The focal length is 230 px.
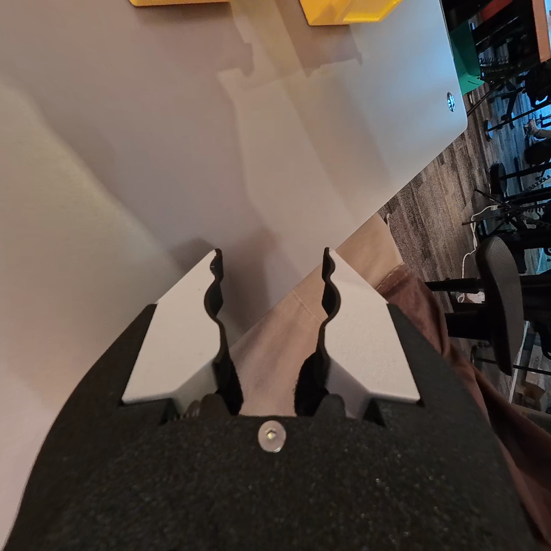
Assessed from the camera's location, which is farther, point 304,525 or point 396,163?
point 396,163

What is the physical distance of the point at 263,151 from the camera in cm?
18.5

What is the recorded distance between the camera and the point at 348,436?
1.96 inches

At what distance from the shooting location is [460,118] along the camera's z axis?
0.457 metres

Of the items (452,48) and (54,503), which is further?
(452,48)

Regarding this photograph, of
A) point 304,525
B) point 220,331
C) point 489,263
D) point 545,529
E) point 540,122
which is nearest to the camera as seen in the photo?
point 304,525

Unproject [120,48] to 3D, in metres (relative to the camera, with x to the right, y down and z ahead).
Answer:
(-0.089, -0.130, 0.132)

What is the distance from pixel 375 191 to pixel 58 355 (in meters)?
0.311

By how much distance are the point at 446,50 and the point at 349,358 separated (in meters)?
0.643

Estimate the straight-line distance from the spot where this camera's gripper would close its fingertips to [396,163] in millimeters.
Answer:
262

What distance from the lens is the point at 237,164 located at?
171 millimetres

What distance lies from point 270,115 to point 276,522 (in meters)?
0.231

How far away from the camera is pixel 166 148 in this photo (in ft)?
0.472

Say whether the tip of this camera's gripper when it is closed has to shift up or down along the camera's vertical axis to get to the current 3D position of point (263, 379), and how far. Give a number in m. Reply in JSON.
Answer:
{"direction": "down", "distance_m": 0.097}

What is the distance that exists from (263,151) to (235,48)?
0.077 m

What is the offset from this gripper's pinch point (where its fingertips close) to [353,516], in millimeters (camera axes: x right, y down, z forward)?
(13, 56, -113)

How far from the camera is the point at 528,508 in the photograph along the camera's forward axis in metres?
0.226

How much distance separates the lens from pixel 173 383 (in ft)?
0.209

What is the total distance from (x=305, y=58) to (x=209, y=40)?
10.0 cm

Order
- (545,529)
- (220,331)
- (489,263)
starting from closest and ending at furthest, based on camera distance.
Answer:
(220,331), (545,529), (489,263)

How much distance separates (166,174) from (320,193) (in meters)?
0.137

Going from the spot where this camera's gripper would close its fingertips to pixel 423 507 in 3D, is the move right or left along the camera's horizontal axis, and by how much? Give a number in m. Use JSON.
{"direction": "right", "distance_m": 0.026}

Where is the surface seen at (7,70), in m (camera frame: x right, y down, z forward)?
(-0.123, -0.094, 0.106)

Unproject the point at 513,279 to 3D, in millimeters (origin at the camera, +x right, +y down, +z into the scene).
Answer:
(364, 5, 354)

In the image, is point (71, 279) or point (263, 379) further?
point (263, 379)

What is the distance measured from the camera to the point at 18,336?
0.344 ft

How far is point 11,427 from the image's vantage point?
4.01 inches
